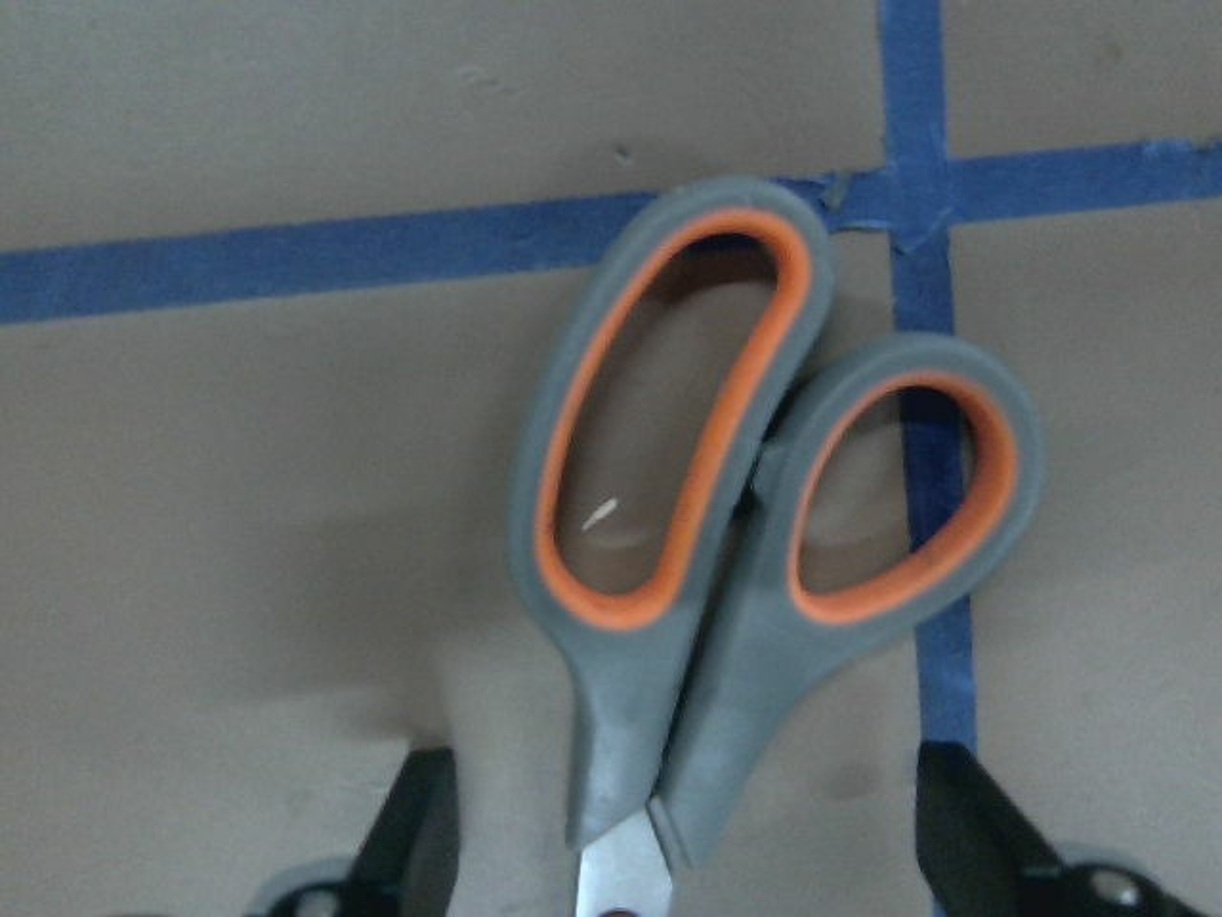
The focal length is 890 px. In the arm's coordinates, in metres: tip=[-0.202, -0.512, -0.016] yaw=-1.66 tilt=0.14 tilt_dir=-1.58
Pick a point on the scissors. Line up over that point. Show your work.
Scissors: at (728, 667)
Spot straight below the gripper: (680, 778)
Gap right in the image ~ 0.005 m
Gap up in the image ~ 0.025 m
Image right, in the arm's axes = (cos(yaw), sin(yaw)) = (cos(-1.66), sin(-1.66)) = (-0.089, -0.996)
Image up, in the arm's axes = (-sin(yaw), cos(yaw)) = (0.996, -0.089)
Move = gap right * image right + gap up * image up = 0.005 * (-0.089, -0.996) + 0.025 * (0.996, -0.089) = (0.024, -0.007) m
New position = tip + move = (-0.202, -0.512) + (0.024, -0.007) = (-0.178, -0.519) m
Distance to move = sqrt(0.024**2 + (-0.007)**2) = 0.025 m
Lined up before the move (within 0.02 m)? 0.025 >= 0.02, so no
